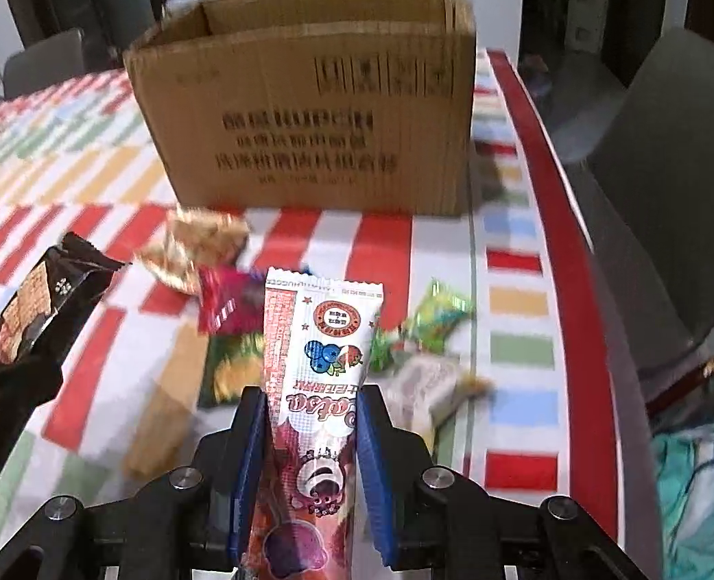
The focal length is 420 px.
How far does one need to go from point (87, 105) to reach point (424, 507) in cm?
77.0

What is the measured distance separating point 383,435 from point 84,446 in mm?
208

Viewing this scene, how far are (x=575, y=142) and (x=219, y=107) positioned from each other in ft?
6.477

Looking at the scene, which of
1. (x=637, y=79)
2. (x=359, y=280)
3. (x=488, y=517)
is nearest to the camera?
(x=488, y=517)

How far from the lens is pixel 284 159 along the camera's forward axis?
286 millimetres

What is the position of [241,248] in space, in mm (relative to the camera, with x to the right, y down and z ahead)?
(-85, -31, 305)

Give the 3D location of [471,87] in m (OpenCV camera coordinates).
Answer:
(0.071, -0.119, 0.225)

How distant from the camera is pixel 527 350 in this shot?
239mm

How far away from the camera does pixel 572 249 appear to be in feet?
0.949

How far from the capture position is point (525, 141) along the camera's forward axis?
388mm

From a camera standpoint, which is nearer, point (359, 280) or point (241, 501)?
point (241, 501)

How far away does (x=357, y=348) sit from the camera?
0.411 feet

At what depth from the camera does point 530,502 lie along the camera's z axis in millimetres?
182

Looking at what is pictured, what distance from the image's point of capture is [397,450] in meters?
0.092

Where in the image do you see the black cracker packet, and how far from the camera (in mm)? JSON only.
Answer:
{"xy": [43, 300], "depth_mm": 130}

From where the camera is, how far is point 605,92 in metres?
2.194

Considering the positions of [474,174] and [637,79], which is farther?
[637,79]

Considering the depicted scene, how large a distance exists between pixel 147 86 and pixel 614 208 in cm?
77.7
